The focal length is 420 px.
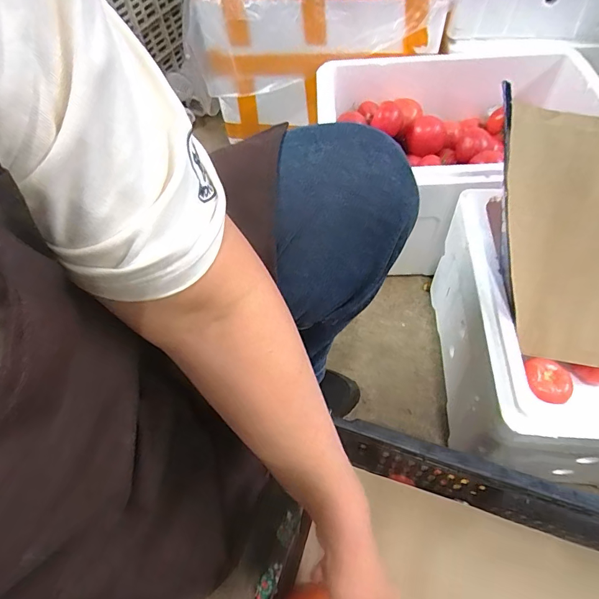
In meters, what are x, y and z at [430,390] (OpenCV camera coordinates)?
(0.226, 0.157, 0.723)

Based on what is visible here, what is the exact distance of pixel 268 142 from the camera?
0.35 meters

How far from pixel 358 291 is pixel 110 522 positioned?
25.8 centimetres

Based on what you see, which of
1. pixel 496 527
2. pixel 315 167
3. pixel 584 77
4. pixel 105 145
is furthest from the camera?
pixel 584 77

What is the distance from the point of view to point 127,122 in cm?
18.0

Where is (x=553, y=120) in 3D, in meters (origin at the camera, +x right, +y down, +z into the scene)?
(0.335, -0.237, 0.554)

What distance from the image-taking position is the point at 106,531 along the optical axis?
30.5 centimetres

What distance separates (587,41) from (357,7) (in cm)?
45.6

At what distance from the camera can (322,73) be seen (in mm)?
842

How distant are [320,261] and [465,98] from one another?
2.482 feet

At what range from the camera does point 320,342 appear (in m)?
0.45

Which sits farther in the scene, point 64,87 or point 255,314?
point 255,314

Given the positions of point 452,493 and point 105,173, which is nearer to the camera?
point 105,173

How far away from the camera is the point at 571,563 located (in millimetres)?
464

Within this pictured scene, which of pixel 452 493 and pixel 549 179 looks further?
pixel 549 179

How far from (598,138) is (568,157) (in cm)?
4.6

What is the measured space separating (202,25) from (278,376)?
86.6 cm

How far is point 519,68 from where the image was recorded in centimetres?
80.3

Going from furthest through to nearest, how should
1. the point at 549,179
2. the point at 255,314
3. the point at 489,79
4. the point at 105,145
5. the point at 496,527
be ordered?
the point at 489,79 → the point at 549,179 → the point at 496,527 → the point at 255,314 → the point at 105,145

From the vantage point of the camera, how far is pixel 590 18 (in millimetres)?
797

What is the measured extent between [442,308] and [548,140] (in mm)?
294

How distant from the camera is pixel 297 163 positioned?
1.094ft

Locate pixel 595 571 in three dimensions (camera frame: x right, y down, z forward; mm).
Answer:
(323, 297, 457)
